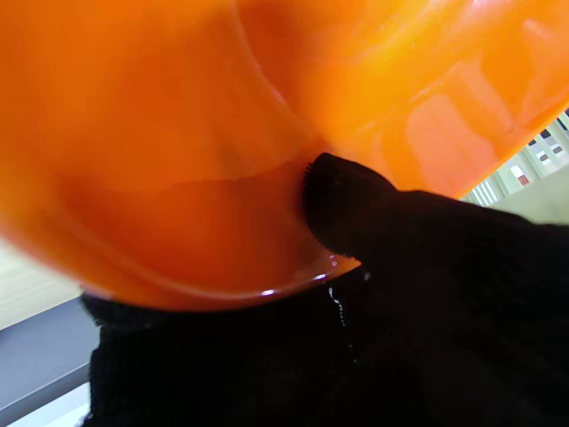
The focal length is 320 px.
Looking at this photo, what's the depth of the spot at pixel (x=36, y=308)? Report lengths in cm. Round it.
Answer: Roughly 44cm.
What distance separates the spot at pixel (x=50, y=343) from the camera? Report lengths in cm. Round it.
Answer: Roughly 47cm.
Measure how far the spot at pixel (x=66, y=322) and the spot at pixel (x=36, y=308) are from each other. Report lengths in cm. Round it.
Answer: Roughly 5cm.
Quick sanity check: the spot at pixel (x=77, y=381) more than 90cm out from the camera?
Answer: Nope.
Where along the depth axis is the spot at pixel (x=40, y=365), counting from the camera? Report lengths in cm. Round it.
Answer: Roughly 46cm.
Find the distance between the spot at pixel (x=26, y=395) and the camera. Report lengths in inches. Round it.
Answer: Roughly 17in.
